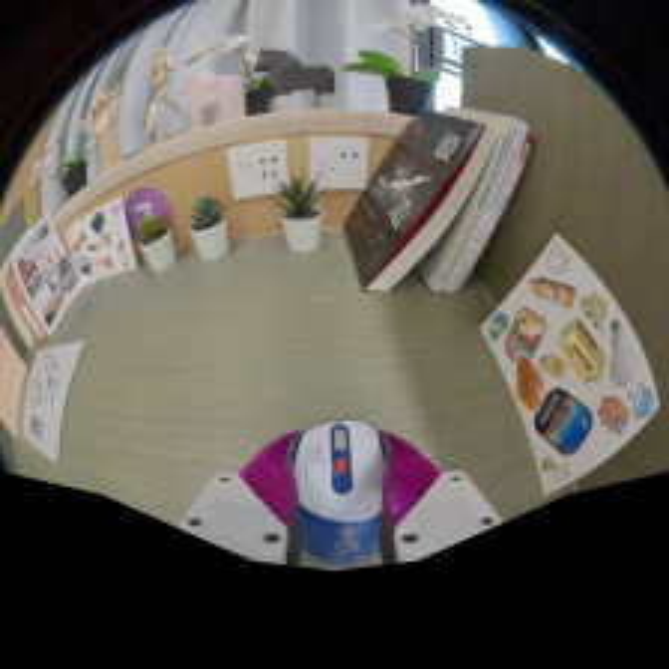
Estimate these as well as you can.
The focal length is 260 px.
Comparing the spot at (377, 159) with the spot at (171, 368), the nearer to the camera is the spot at (171, 368).
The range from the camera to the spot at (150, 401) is eight inches.
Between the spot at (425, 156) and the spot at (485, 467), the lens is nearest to the spot at (485, 467).
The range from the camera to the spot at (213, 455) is seven inches.
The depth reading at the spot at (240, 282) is thirteen inches.
